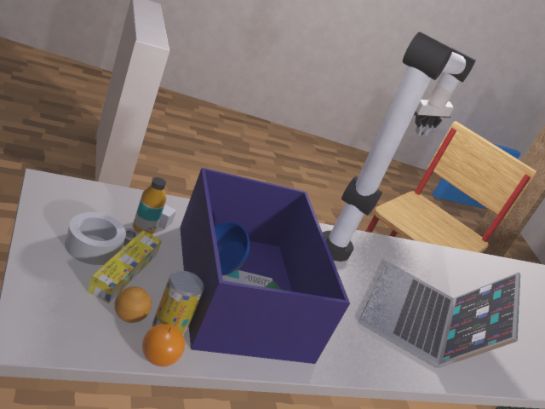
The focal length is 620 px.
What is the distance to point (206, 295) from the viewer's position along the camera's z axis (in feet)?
3.701

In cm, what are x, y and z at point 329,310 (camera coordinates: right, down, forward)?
(10.9, 20.0, 115.9)

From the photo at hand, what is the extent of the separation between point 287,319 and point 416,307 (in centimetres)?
49.5

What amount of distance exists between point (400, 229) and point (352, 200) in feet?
3.675

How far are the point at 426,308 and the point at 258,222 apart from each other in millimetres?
474

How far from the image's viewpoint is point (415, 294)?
5.135ft

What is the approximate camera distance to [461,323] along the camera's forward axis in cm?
146.6

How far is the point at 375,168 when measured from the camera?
4.697 ft

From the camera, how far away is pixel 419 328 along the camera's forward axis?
4.751ft

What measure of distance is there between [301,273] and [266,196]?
20.3 centimetres

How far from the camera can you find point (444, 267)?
176.4cm

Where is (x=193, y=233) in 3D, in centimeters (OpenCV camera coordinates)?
(-16.7, 6.1, 131.7)

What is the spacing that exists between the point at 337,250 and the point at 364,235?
20.6 centimetres

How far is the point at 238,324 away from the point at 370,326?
38.7 cm

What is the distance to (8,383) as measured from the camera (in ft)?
6.093

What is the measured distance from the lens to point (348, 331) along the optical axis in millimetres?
1366

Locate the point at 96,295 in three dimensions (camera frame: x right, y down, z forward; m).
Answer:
(-0.332, 0.171, 1.175)

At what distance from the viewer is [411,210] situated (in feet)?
9.017
